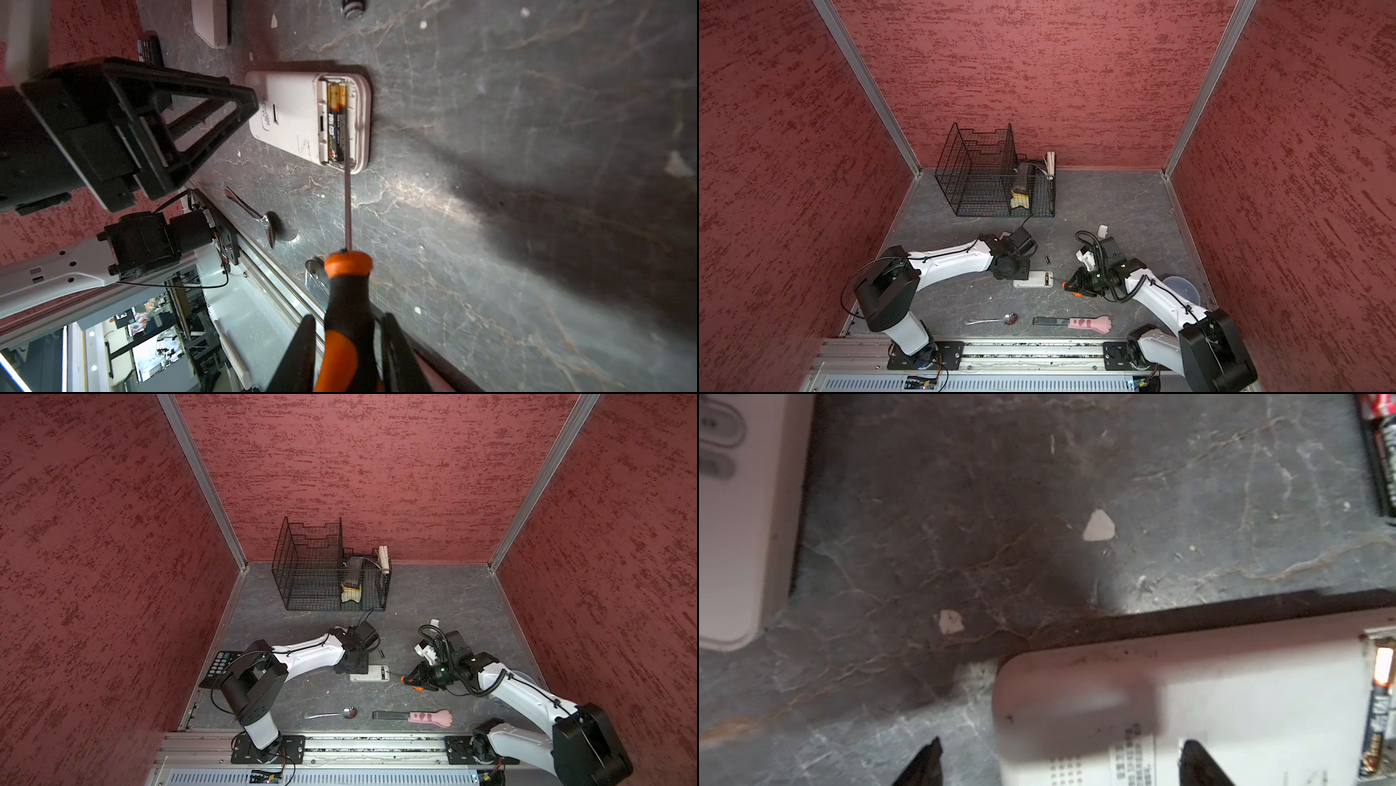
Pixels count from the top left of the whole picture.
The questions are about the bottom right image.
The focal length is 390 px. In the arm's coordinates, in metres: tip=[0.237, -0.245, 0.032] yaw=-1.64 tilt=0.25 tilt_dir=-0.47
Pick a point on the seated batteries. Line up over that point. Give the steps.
Seated batteries: at (1381, 714)
Spot straight below the gripper: (1053, 740)
Gap right in the image ≈ 0.097 m
Gap up in the image ≈ -0.001 m
Image right, in the arm's axes = (cos(yaw), sin(yaw)) = (cos(-1.64), sin(-1.64)) = (-0.069, -0.998)
Image up, in the arm's axes = (-sin(yaw), cos(yaw)) = (0.998, -0.069)
Move = gap right × image right + gap up × image up = 0.097 × (-0.069, -0.998) + (-0.001) × (0.998, -0.069) = (-0.008, -0.097) m
Target = tip + move = (0.237, -0.245) + (-0.008, -0.097) = (0.229, -0.342) m
Distance to move = √((-0.008)² + (-0.097)²) = 0.097 m
Lined up before moving (within 0.02 m)? 0.097 ≥ 0.02, so no
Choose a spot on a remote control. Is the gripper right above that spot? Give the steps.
Remote control: at (1200, 727)
Spot straight below the gripper: (1053, 740)
Gap right in the image ≈ 0.040 m
Gap up in the image ≈ 0.001 m
Image right, in the arm's axes = (cos(yaw), sin(yaw)) = (cos(-1.64), sin(-1.64)) = (-0.069, -0.998)
Image up, in the arm's axes = (-sin(yaw), cos(yaw)) = (0.998, -0.069)
Move = gap right × image right + gap up × image up = 0.040 × (-0.069, -0.998) + 0.001 × (0.998, -0.069) = (-0.002, -0.040) m
Target = tip + move = (0.237, -0.245) + (-0.002, -0.040) = (0.235, -0.285) m
Distance to move = √((-0.002)² + (-0.040)²) = 0.040 m
Lined up (within 0.02 m)? 0.040 ≥ 0.02, so no
